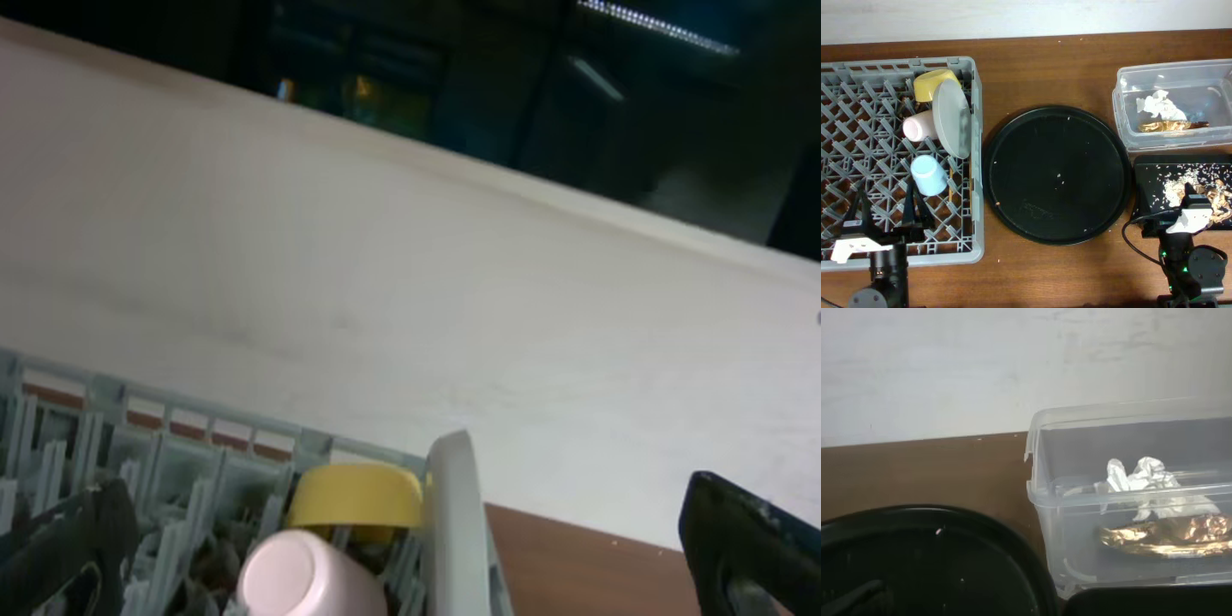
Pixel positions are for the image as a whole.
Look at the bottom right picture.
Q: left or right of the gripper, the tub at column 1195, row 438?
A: Right
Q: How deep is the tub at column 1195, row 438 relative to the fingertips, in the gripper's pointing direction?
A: About 33.0 cm
